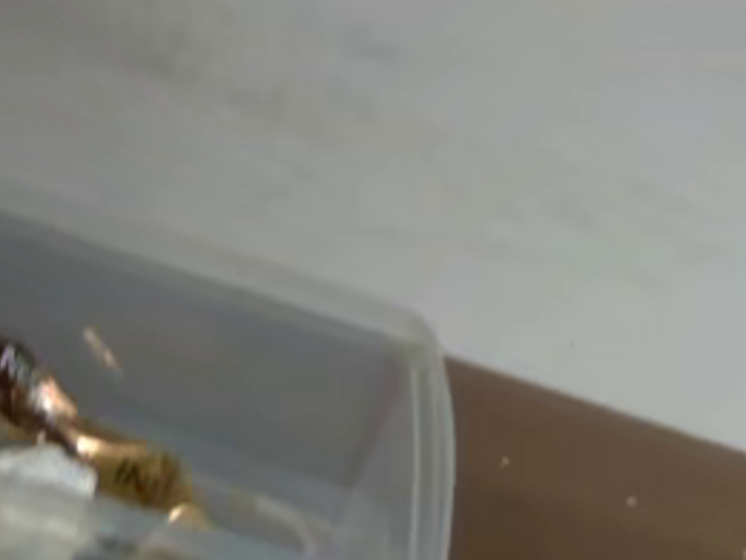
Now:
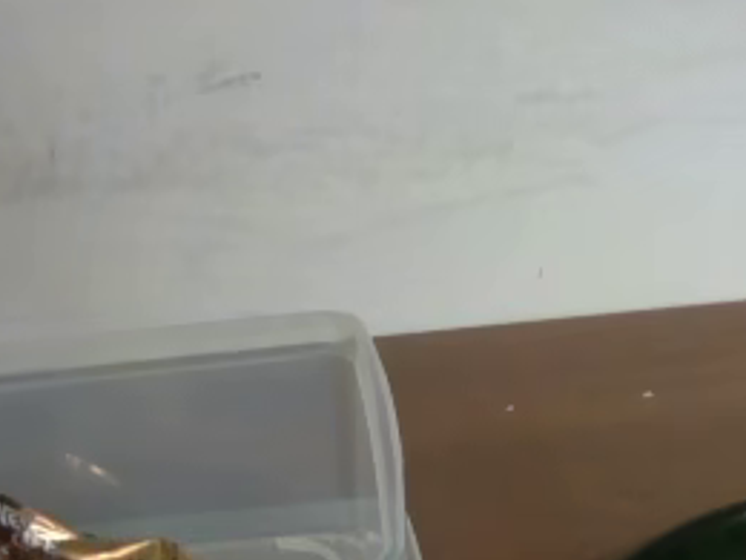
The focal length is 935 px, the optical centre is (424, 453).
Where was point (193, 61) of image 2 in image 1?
[349, 16]
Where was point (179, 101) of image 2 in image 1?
[319, 46]
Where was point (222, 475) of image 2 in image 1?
[233, 414]
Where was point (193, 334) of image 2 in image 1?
[270, 274]
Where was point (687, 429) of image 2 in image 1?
[657, 548]
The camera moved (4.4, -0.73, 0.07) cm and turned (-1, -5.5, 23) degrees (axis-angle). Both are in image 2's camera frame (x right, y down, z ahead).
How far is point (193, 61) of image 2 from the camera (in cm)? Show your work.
Match in image 1: (349, 16)
Lens distortion: small
Without the rotation = (349, 16) rotated by (1, 5.5, -23) degrees = (269, 48)
Shift in x = 269 − 193 = 76 px
Pixels from centre = 269 − 424 = -155 px
Depth = (focal length × move right − pixels from centre × move ahead) / shift = (935 × 4.4 − (-155) × 0.07) / 76 = (4114 − (-10.85)) / 76 = 4124.85 / 76 = 54.3 cm
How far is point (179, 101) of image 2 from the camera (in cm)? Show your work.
Match in image 1: (319, 46)
Lens distortion: small
Without the rotation = (319, 46) rotated by (1, 5.5, -23) degrees = (254, 88)
Shift in x = 254 − 179 = 75 px
Pixels from centre = 254 − 424 = -170 px
Depth = (focal length × move right − pixels from centre × move ahead) / shift = (935 × 4.4 − (-170) × 0.07) / 75 = (4114 − (-11.9)) / 75 = 4125.9 / 75 = 55.0 cm
